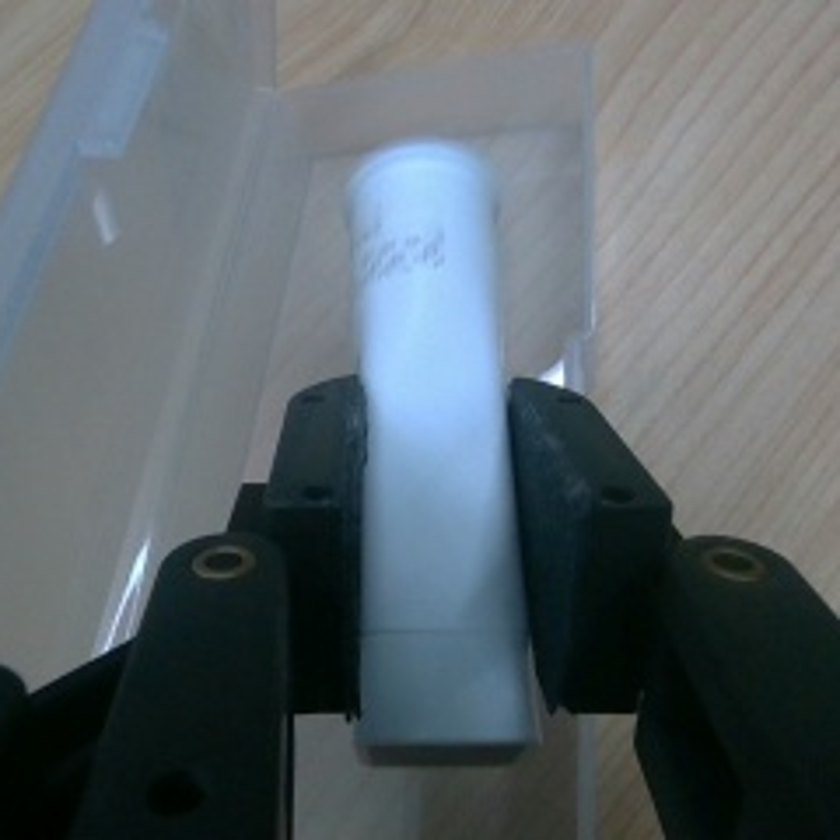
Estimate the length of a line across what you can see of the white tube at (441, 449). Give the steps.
Actual size ~ 1.8 cm
Opposite edges: (370, 450), (510, 449)
Apparent size = sqrt((510 - 370)**2 + (450 - 449)**2) = 140 px
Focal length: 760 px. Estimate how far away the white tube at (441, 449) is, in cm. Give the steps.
Distance from the camera = focal length * actual size / apparent size = 760 * 1.8 / 140 = 9.8 cm
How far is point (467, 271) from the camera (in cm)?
10.7
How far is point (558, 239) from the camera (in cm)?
16.0
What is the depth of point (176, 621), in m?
0.07
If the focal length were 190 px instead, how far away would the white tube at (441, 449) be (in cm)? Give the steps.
Distance from the camera = focal length * actual size / apparent size = 190 * 1.8 / 140 = 2.4 cm
